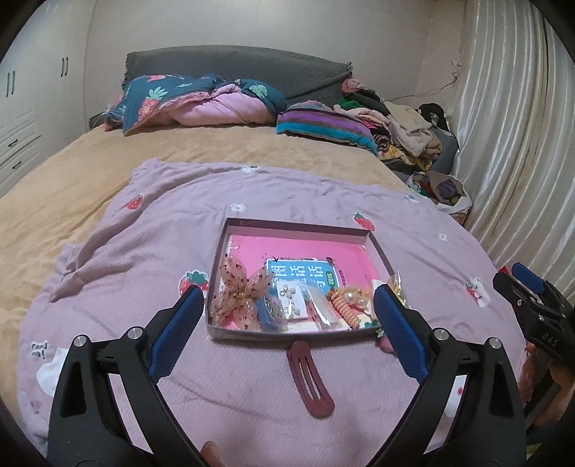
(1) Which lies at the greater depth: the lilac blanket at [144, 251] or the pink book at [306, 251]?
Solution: the pink book
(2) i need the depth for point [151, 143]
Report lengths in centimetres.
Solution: 81.2 cm
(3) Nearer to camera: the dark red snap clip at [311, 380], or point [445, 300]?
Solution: the dark red snap clip at [311, 380]
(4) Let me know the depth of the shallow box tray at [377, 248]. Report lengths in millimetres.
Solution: 423 mm
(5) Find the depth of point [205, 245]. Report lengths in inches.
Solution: 14.9 in
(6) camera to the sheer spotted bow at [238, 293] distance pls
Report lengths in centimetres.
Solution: 29.3 cm
